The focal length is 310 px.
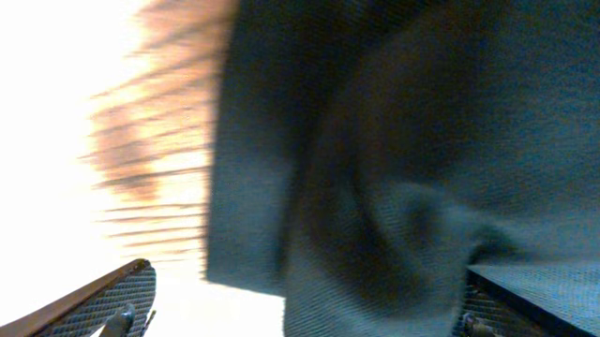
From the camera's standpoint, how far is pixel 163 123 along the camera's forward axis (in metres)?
0.09

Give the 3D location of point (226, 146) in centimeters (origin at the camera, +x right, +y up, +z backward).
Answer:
(-2.4, 0.7, -9.7)

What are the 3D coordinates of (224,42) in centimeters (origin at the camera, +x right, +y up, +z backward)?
(-2.1, 3.4, -8.2)

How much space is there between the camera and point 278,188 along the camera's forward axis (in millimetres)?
104

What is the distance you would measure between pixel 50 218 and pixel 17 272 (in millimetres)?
40

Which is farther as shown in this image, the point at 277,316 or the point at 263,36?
the point at 277,316

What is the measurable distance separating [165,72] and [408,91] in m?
0.07

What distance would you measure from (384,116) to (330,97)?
0.02 metres

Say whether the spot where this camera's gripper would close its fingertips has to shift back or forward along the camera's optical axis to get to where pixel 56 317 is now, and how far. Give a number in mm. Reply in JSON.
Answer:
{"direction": "back", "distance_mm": 36}

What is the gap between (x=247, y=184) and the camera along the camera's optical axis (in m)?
0.10

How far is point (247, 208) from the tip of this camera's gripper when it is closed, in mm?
30

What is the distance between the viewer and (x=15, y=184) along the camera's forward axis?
0.350ft

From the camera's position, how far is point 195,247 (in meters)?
0.12

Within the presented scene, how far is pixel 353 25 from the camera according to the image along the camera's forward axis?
0.08 metres

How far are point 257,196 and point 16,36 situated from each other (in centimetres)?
8.1

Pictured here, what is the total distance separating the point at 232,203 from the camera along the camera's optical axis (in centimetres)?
10.9

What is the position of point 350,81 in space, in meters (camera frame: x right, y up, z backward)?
(0.013, 0.024, -0.084)

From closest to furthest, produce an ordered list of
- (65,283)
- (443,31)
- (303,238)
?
(443,31) → (303,238) → (65,283)

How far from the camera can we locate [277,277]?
12.6 cm

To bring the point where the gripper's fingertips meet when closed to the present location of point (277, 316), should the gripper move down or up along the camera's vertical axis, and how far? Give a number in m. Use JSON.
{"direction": "down", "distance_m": 0.035}

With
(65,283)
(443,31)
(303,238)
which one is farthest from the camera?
(65,283)

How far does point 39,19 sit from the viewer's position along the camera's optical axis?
80 millimetres

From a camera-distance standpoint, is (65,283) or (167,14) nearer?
(167,14)

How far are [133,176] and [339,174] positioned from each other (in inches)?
2.76

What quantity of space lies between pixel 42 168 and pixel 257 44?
3.39 inches

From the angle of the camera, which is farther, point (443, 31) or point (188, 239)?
point (188, 239)

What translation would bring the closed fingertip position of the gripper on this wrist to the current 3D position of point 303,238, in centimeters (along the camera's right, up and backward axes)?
(0.2, 1.0, -0.9)
